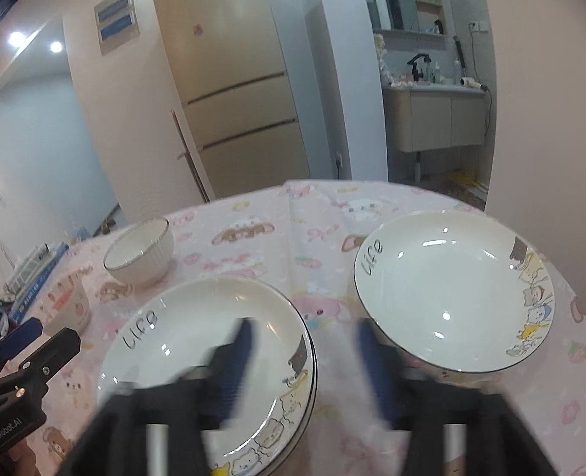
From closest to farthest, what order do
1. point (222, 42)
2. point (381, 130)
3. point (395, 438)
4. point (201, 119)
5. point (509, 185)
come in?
1. point (395, 438)
2. point (509, 185)
3. point (222, 42)
4. point (201, 119)
5. point (381, 130)

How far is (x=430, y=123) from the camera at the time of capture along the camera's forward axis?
1.285 m

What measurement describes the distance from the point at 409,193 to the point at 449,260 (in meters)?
0.166

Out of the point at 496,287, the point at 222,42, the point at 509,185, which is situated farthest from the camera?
the point at 222,42

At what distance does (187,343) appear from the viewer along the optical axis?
0.225 m

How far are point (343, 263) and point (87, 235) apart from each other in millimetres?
3256

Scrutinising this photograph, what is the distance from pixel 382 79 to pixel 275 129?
710 mm

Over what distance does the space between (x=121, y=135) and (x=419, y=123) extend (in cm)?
195.6

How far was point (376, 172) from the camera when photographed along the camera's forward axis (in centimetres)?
145.7

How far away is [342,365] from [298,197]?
0.299 metres

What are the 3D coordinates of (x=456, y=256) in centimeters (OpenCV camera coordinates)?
(18.4, 1.8, 25.0)

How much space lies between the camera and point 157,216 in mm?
1805

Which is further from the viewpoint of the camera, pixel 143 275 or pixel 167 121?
pixel 167 121

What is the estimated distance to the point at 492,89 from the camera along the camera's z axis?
3.831ft

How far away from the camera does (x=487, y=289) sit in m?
0.202

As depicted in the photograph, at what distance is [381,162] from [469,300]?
1.369 m

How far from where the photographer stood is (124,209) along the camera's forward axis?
175.3 cm

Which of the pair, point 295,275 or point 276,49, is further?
point 276,49

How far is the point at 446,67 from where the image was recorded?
1.392 m

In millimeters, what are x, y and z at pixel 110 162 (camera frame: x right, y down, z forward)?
(-1368, -589, 1525)

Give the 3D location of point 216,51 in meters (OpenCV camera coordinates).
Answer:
(-0.358, -0.858, 0.917)

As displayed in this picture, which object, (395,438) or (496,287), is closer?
(395,438)

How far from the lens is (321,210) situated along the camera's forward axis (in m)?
0.382
